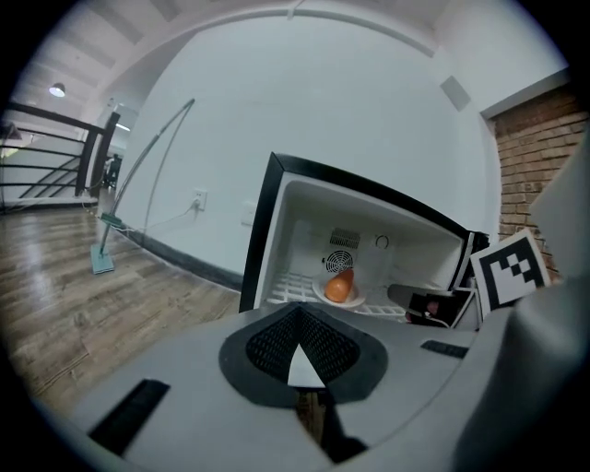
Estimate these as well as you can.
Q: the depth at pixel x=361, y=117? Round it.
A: 48 centimeters or so.
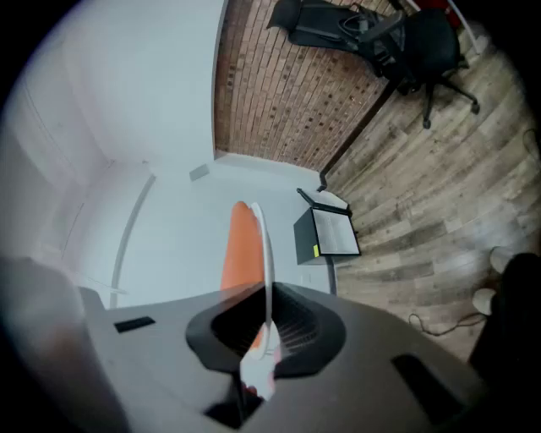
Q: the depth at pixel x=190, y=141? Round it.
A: 100 centimeters or so.
